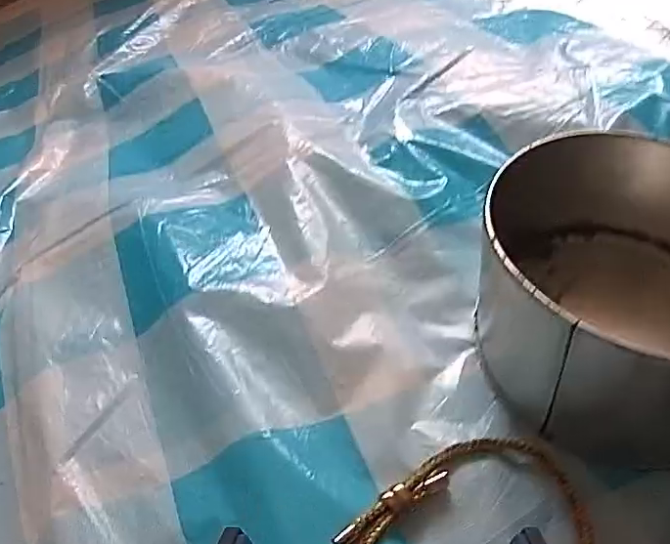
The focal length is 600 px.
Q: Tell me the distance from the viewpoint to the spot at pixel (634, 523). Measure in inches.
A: Approximately 5.4 inches.
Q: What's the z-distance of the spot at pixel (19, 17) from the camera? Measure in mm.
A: Around 564 millimetres.
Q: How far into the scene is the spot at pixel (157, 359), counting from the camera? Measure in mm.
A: The spot at pixel (157, 359) sits about 184 millimetres away.
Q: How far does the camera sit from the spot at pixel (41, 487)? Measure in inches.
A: Somewhere near 6.2 inches.
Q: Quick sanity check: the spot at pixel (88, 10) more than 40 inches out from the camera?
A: no
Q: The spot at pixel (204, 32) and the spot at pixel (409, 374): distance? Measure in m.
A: My estimate is 0.337 metres.
